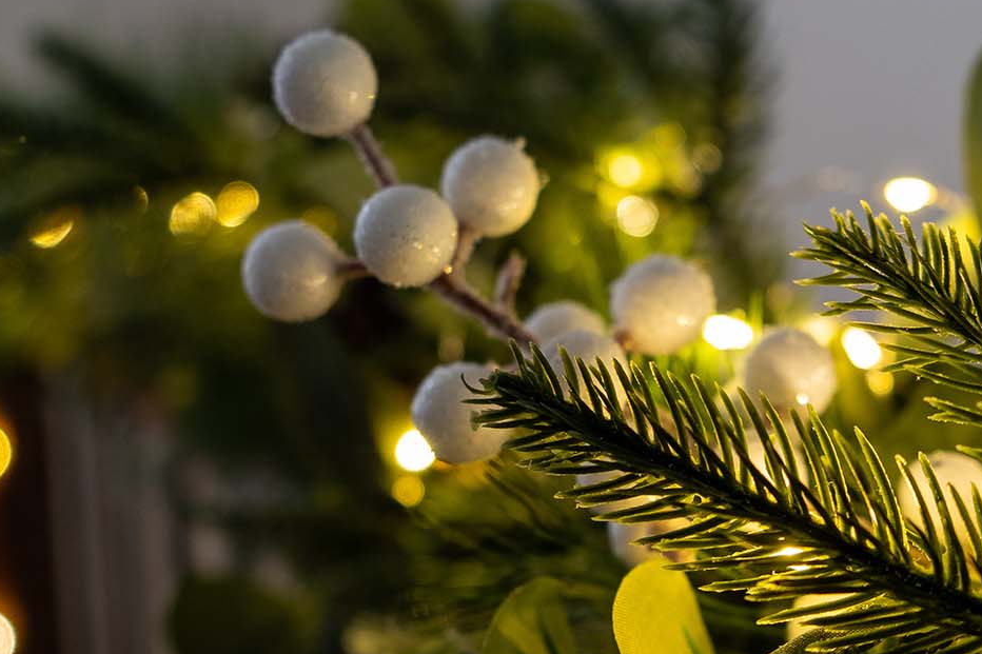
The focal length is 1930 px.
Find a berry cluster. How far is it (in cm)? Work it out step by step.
Position in the image: (451, 239)
Edge pixels: (278, 109), (822, 408)
Span in pixels = sqrt((822 - 278)^2 + (408 - 109)^2) = 621 px
True span: about 9.7 cm
Distance = focal length * true span / span in pixels = 1930 * 9.7 / 621 = 30.1 cm
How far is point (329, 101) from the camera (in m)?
0.30
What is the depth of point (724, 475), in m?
0.24
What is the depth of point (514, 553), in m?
0.33
